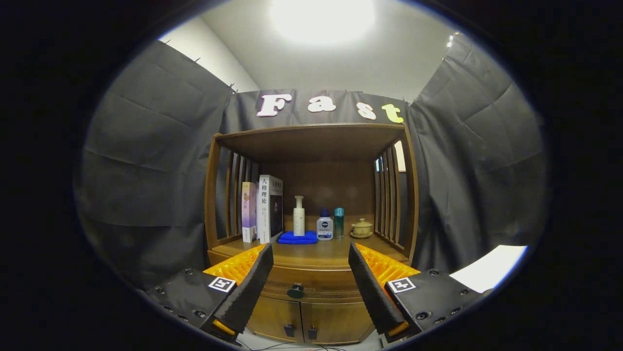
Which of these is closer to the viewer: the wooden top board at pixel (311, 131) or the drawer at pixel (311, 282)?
The drawer.
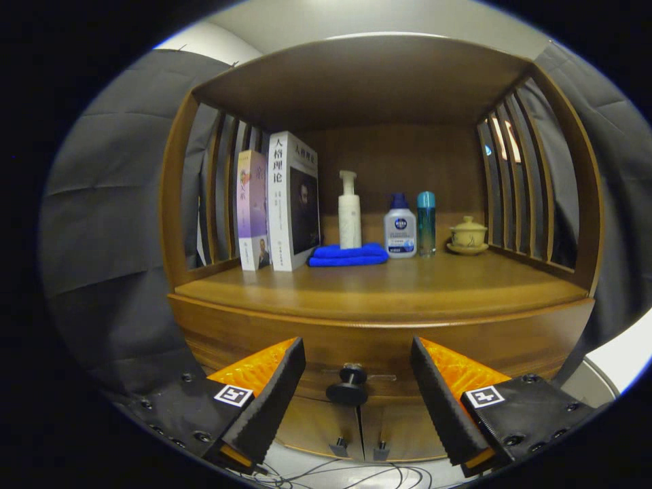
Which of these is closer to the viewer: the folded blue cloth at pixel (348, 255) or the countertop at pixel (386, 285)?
The countertop.
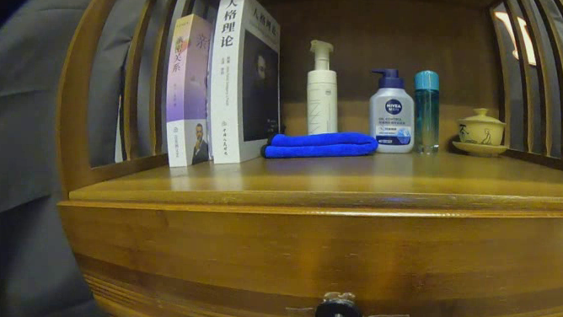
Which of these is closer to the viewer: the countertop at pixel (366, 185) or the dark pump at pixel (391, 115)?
The countertop.
